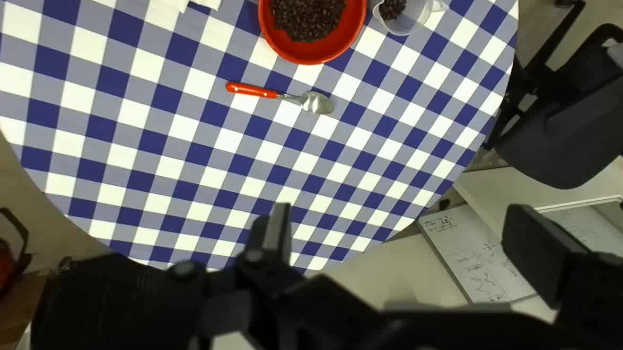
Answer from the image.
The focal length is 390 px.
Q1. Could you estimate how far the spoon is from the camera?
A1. 66.9cm.

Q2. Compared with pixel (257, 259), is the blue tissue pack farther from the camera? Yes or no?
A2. No blue tissue pack in view.

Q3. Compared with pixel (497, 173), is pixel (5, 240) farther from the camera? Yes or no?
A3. No.

